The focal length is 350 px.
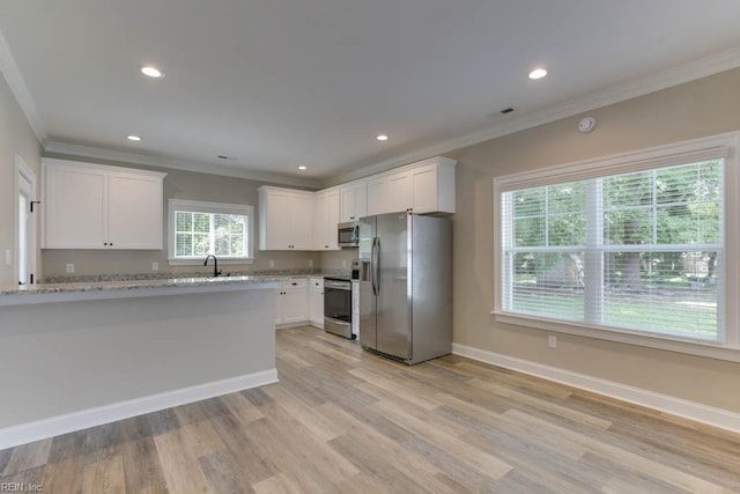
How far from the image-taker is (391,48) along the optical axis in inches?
97.5

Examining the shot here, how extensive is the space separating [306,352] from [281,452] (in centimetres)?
226

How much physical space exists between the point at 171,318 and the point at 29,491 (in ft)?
4.36

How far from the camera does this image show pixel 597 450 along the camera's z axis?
2.31 metres

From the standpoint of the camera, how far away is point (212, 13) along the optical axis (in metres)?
2.11

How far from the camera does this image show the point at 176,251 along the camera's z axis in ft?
17.8

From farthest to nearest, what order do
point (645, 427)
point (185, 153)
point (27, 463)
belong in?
point (185, 153), point (645, 427), point (27, 463)

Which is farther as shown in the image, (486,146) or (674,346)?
(486,146)

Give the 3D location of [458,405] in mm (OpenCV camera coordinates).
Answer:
(747, 1338, 2979)

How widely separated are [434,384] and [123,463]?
98.4 inches

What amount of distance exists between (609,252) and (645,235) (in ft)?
1.00

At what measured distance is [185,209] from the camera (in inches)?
216

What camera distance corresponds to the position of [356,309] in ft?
17.1

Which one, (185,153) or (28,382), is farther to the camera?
(185,153)

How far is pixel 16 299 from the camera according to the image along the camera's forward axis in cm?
233

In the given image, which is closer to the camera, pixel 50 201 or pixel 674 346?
pixel 674 346

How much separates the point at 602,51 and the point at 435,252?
2.47m

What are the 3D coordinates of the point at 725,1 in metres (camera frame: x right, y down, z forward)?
(2.05, -1.41, 2.03)

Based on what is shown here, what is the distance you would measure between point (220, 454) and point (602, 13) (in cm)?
364

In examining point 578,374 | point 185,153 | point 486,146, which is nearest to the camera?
point 578,374

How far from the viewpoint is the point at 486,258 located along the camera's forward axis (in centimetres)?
413

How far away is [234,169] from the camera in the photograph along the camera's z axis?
589cm

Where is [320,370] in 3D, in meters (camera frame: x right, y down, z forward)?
(-0.54, 1.35, 3.86)
